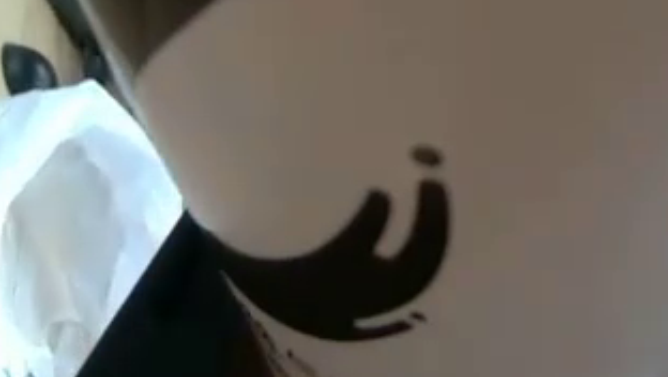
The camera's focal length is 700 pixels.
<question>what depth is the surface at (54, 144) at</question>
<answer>That's 48 centimeters.</answer>
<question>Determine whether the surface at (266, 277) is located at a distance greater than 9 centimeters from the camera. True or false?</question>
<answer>false</answer>
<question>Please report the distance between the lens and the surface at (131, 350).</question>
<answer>Depth: 8 centimeters.</answer>
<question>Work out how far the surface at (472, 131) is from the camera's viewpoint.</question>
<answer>5 centimeters, roughly.</answer>
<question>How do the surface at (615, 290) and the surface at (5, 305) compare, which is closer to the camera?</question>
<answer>The surface at (615, 290).</answer>
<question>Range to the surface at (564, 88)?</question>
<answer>Close to 4 centimeters.</answer>
